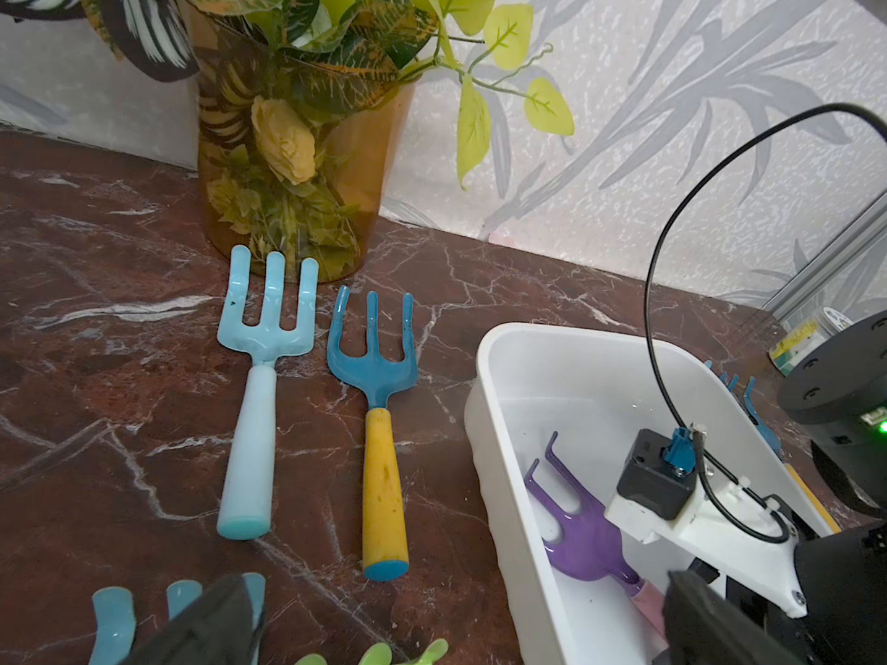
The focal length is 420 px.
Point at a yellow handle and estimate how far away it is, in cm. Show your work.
Position in the image: (386, 548)
Edges: (385, 408), (385, 580)
Apparent size = 580 - 408 = 172 px
True size: about 10.1 cm
Distance = focal length * true size / apparent size = 420 * 10.1 / 172 = 24.7 cm
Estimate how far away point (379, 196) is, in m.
0.374
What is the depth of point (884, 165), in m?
0.620
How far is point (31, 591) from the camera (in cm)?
18.3
